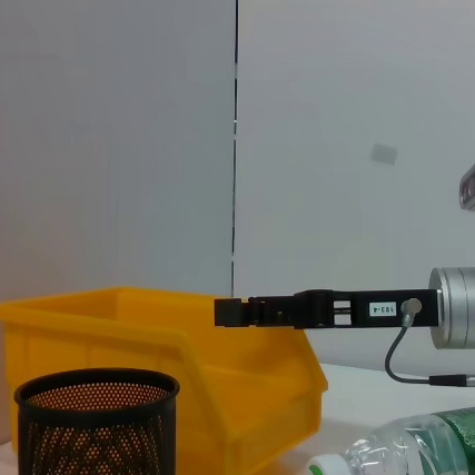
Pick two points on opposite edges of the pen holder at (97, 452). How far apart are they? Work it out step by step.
Real size: about 7.7 cm
Edges: (17, 450), (175, 450)
Apparent size = 175 - 17 = 158 px
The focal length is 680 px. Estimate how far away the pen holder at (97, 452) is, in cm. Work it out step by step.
Distance = focal length * real size / apparent size = 680 * 7.7 / 158 = 33.1 cm
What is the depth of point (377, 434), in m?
0.453
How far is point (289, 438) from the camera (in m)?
0.484
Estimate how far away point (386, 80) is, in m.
0.805
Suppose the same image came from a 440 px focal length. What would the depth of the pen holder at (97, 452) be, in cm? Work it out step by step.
Distance = focal length * real size / apparent size = 440 * 7.7 / 158 = 21.4 cm
